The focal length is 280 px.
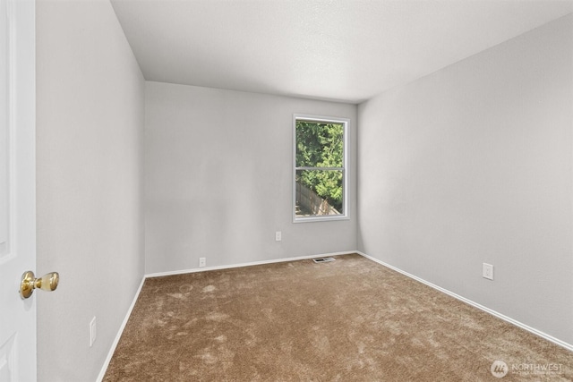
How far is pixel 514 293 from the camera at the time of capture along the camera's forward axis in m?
2.32

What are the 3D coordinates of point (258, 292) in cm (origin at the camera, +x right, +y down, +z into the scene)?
(-30, 108, 292)

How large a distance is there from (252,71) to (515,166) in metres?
2.65

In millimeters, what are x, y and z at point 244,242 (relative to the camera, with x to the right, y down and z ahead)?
(-570, 711, 3789)

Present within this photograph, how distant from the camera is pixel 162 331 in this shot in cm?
217

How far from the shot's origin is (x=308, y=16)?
6.69 ft

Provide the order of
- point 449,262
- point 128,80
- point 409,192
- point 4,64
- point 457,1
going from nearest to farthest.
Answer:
point 4,64
point 457,1
point 128,80
point 449,262
point 409,192

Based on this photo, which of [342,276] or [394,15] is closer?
[394,15]

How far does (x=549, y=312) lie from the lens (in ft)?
6.86

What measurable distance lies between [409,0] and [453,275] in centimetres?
253

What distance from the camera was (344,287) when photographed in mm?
3051

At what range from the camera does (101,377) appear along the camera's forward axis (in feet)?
5.42

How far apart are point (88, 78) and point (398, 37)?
228 cm

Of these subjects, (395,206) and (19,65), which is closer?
(19,65)

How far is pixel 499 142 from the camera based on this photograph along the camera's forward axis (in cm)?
243

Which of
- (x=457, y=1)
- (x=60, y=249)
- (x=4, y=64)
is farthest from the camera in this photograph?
(x=457, y=1)

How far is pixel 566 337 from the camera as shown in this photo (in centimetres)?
199

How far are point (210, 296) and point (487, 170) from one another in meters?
2.91

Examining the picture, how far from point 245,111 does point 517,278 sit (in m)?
3.39

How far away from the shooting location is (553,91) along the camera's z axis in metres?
2.07

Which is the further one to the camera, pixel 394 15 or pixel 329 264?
pixel 329 264

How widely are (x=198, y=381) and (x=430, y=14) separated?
2.90 meters

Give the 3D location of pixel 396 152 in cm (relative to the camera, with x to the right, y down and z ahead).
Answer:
(144, -50, 362)
